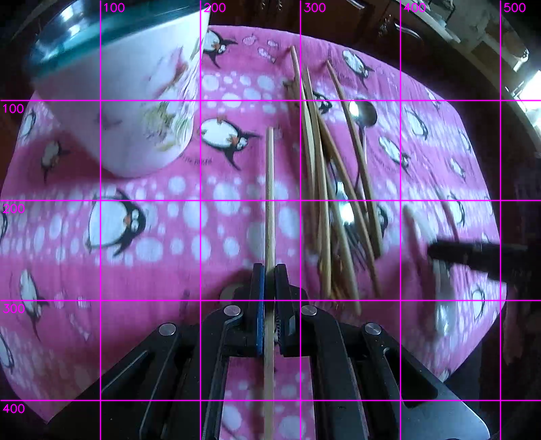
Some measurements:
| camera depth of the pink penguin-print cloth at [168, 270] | 116 millimetres |
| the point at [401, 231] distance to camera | 163 millimetres |
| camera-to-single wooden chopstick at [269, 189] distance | 141 millimetres |
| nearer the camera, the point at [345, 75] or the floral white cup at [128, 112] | the floral white cup at [128, 112] |
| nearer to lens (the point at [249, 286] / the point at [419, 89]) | the point at [249, 286] |
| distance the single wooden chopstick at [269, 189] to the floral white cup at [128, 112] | 101 millimetres |
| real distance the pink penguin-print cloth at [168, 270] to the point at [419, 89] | 435 millimetres |
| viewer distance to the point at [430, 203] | 188 millimetres |
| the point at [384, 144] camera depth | 205 millimetres |
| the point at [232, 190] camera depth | 145 millimetres |
